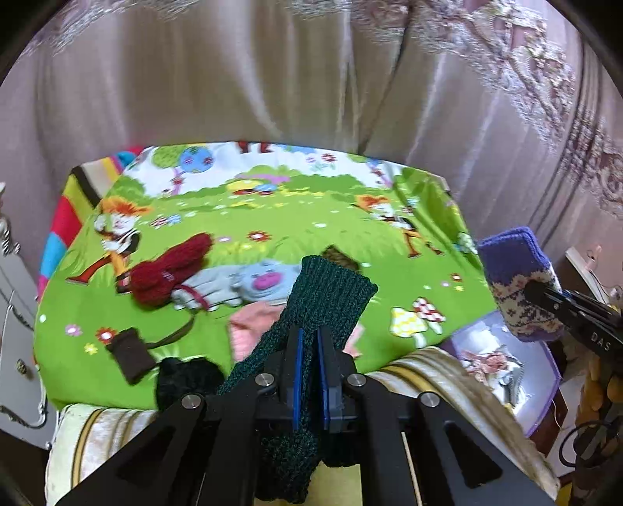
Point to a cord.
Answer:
(174, 335)

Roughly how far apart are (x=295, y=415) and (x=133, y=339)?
228 mm

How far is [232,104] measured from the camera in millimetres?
479

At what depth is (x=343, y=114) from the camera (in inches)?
23.12

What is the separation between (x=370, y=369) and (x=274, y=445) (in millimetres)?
201

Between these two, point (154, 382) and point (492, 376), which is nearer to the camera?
point (154, 382)

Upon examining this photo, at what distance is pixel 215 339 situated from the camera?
0.255 meters

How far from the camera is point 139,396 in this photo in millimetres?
180

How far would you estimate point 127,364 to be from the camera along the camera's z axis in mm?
183

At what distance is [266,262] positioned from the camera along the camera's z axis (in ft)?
1.021

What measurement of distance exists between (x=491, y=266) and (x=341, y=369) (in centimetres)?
17.4

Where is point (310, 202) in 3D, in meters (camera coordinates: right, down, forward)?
(0.007, -0.150, 0.527)

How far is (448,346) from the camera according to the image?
0.992 ft

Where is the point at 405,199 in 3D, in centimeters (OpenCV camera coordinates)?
(27.7, -19.6, 61.4)

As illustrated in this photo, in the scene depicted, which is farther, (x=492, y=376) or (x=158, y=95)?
(x=158, y=95)

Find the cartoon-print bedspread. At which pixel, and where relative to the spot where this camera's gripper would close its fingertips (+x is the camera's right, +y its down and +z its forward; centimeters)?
[273, 218], offset (-6.5, -13.3, 32.4)

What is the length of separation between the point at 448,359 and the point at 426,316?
0.360 feet

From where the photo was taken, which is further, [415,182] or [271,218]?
[415,182]

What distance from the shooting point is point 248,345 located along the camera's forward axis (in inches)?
9.50

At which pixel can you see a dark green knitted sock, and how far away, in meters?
(331,296), 0.148 meters
